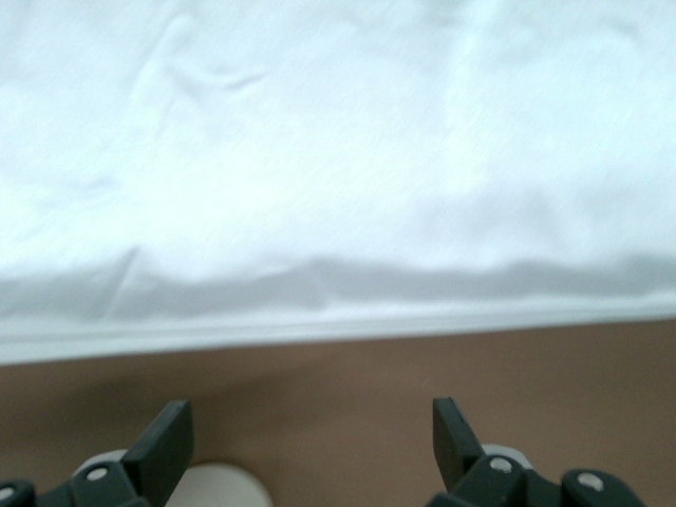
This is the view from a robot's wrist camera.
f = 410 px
Where along the depth axis is pixel (100,173), counting from the camera (millimeters)?
Pixel (100,173) sits about 265 millimeters away.
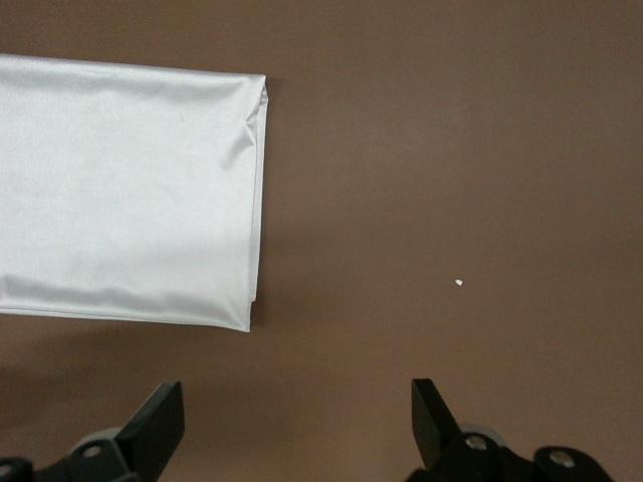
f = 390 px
Where along the depth axis is pixel (433,338), counting from the camera (millimeters)?
Pixel (433,338) sits about 577 millimeters away.
